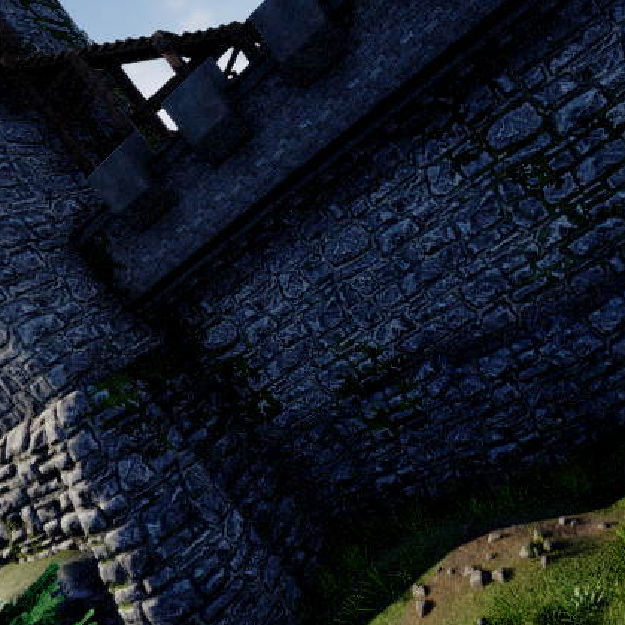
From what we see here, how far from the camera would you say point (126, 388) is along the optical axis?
12861 millimetres

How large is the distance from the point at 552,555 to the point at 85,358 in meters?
11.8

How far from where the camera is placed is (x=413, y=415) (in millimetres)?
13033

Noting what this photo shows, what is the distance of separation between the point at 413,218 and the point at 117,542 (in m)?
10.2

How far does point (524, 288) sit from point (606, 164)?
340cm

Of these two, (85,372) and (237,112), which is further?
(85,372)

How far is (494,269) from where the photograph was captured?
11.5 metres

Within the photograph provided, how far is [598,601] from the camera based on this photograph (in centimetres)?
662

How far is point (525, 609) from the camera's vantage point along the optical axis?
24.2ft

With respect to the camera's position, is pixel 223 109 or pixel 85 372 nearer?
pixel 223 109

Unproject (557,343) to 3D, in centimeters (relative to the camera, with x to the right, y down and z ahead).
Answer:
(608, 77, 1115)

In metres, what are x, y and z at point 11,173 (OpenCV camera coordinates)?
(-8.29, -3.93, 14.51)

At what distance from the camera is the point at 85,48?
1456 cm

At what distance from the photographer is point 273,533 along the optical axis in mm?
13606

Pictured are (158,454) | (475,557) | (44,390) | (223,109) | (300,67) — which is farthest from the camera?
(44,390)

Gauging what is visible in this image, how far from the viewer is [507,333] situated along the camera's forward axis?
11973 millimetres

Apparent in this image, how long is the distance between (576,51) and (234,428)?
13406 millimetres

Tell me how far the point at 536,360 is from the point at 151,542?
9.90 meters

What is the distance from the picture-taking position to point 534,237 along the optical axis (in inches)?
431

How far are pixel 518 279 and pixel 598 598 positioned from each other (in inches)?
277

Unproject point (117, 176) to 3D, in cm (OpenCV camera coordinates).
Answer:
(-491, -352, 1293)

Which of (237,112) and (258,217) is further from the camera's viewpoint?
(258,217)

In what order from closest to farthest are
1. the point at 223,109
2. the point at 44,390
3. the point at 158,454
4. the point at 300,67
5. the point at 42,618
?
1. the point at 42,618
2. the point at 300,67
3. the point at 223,109
4. the point at 158,454
5. the point at 44,390
